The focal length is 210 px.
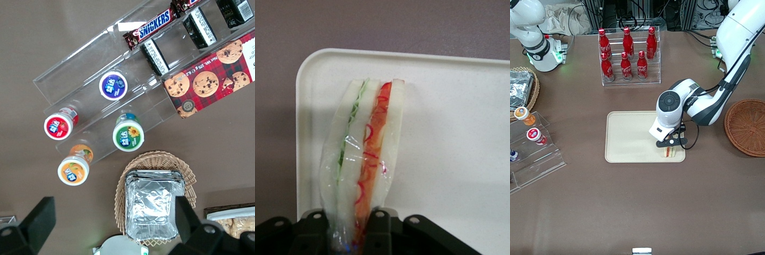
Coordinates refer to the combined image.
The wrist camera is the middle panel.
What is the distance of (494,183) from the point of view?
21.1cm

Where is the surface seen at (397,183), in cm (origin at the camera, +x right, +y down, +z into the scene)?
(1.6, 5.9, 21.9)

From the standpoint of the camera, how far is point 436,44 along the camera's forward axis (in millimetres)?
196

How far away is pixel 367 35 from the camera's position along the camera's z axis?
0.654 ft

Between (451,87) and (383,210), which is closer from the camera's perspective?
(383,210)

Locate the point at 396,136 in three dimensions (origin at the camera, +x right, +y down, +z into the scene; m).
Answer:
(0.010, 0.006, 0.149)

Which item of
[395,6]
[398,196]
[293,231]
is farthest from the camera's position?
[398,196]

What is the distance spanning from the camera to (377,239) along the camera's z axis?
90 millimetres

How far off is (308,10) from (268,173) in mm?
175

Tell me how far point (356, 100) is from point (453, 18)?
0.116 m

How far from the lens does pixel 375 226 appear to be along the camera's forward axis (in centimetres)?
10.7

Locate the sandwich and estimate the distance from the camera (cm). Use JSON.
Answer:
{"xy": [362, 154], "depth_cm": 13.7}

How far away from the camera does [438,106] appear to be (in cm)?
20.3

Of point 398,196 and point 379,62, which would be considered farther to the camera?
point 398,196

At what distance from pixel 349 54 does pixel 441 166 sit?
5.59 inches

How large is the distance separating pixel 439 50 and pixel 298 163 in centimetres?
18.0

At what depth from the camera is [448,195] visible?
21.7 centimetres

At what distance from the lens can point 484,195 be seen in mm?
214
